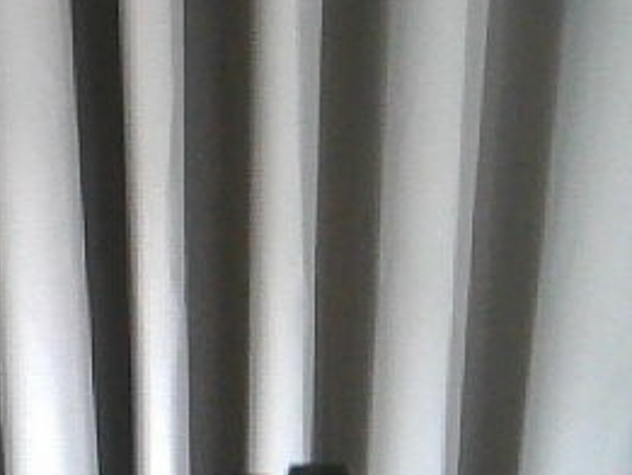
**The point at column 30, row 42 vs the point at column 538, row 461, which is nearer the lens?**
the point at column 30, row 42

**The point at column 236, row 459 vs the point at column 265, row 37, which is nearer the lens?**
the point at column 265, row 37

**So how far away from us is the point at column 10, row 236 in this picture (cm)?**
69.4 cm

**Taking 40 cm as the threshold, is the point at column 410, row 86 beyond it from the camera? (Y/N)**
Y

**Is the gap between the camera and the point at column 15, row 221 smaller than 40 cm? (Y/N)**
N

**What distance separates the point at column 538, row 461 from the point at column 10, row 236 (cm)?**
37.0 cm

